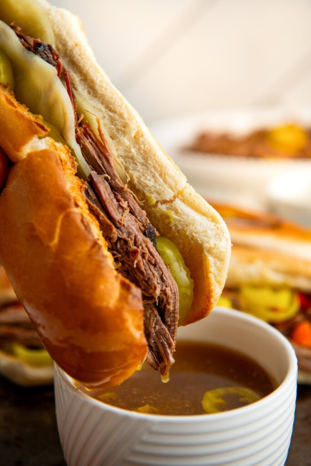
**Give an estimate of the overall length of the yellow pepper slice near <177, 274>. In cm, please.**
About 2.8 cm.

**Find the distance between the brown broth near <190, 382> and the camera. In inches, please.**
About 12.3 in.

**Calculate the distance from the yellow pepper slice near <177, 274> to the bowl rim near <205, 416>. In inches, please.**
About 1.9 in.

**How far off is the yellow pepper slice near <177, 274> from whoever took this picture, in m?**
About 0.274 m.

